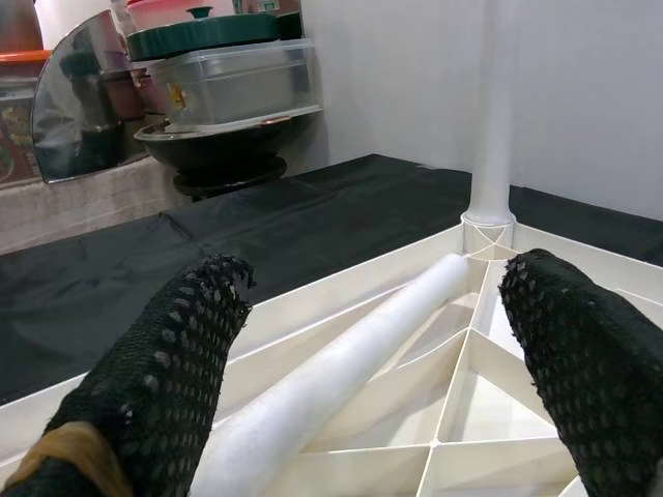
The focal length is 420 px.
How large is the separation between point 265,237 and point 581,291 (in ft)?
1.608

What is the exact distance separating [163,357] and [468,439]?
0.208 meters

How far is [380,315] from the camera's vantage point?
281 mm

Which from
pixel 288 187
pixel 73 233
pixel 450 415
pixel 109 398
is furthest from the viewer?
pixel 73 233

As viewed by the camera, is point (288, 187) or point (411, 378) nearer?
point (411, 378)

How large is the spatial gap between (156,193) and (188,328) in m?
1.188

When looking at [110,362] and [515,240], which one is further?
[515,240]

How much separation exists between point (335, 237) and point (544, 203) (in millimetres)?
291

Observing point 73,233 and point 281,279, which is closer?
point 281,279

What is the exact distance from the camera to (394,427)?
0.245m

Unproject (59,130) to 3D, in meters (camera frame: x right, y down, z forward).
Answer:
(-0.670, -0.269, 0.998)

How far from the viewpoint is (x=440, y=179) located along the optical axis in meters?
0.689

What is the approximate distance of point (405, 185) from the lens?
0.679m

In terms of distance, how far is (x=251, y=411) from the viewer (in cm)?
20.1

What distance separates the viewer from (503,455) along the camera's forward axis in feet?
0.654

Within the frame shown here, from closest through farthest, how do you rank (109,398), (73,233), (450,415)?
1. (109,398)
2. (450,415)
3. (73,233)

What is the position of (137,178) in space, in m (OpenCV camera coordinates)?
(-0.535, -0.171, 1.112)

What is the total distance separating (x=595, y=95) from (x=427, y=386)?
467mm

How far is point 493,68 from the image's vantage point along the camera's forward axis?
365 millimetres

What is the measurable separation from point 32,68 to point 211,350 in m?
1.171

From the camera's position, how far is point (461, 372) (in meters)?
0.260

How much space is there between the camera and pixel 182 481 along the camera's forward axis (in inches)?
2.60

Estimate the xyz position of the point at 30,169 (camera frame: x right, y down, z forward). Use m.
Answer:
(-0.734, -0.175, 0.990)
